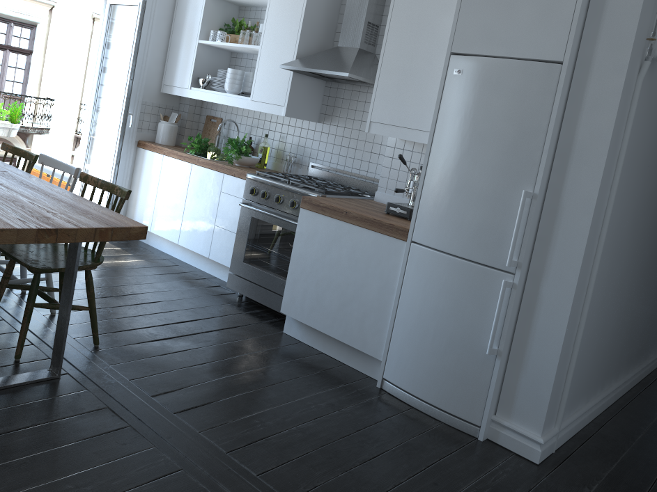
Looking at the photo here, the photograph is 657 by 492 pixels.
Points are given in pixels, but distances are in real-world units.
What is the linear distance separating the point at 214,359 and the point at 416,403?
1.07 meters

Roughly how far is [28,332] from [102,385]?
68 centimetres

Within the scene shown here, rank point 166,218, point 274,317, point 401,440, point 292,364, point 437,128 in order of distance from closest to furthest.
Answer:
point 401,440
point 437,128
point 292,364
point 274,317
point 166,218

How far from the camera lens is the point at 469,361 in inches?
120

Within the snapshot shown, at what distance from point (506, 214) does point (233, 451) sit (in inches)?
62.4

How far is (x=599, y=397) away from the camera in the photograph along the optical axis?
3586 mm

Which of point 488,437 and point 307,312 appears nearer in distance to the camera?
point 488,437

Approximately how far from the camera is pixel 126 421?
8.42 feet

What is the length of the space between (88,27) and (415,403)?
494 inches

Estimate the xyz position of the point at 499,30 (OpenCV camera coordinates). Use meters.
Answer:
(0.83, -1.04, 2.88)

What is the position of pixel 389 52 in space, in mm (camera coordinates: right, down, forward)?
(376, -1182, 3654)

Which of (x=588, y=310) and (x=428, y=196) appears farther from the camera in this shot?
(x=428, y=196)

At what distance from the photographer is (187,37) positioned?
5115 millimetres

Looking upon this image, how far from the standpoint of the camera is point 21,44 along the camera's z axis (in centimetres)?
1220

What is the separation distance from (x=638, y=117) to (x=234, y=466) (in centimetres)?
239

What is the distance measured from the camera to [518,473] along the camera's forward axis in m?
2.81

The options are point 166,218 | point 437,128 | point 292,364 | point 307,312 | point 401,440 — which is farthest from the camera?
point 166,218

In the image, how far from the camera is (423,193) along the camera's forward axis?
10.4 feet

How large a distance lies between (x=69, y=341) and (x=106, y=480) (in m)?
1.19

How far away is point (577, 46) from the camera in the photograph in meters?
2.73

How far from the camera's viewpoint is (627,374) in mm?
4101

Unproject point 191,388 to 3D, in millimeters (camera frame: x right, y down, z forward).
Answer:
(-642, 662, 2959)
